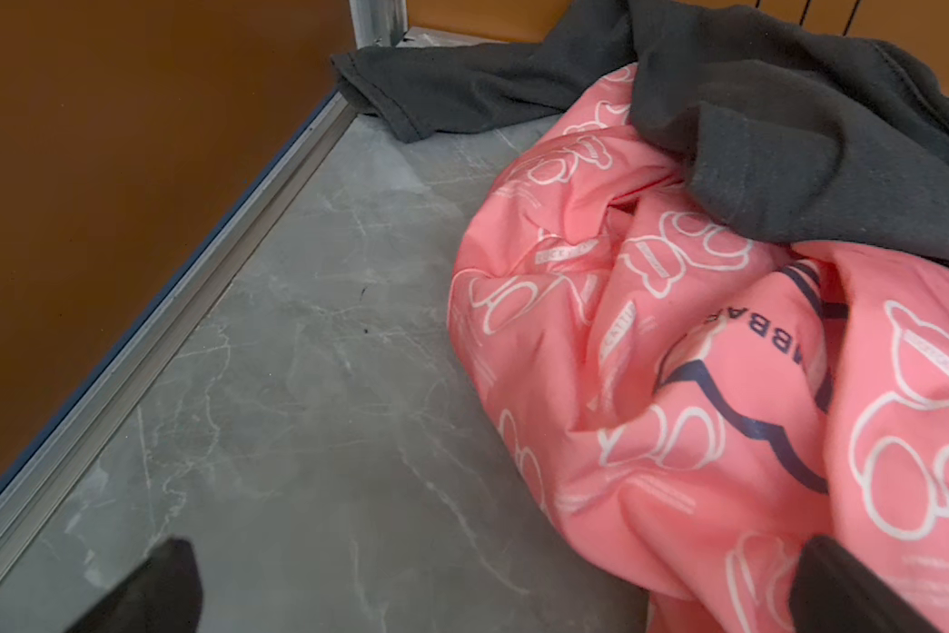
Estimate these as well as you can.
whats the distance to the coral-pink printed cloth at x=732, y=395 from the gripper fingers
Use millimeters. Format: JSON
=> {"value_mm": 112}
